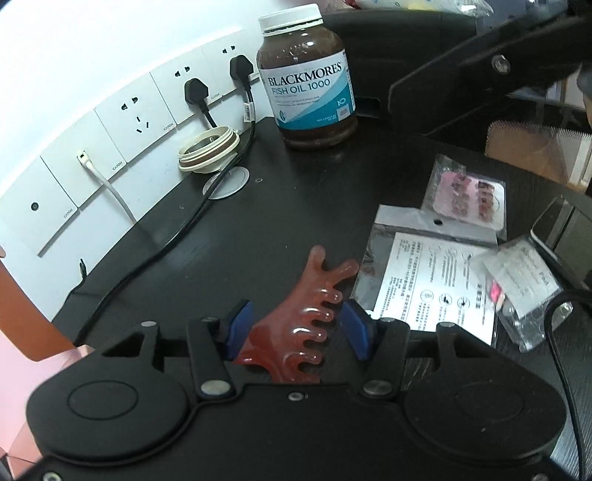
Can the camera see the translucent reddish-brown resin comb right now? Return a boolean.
True
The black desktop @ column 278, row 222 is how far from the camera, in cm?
24.3cm
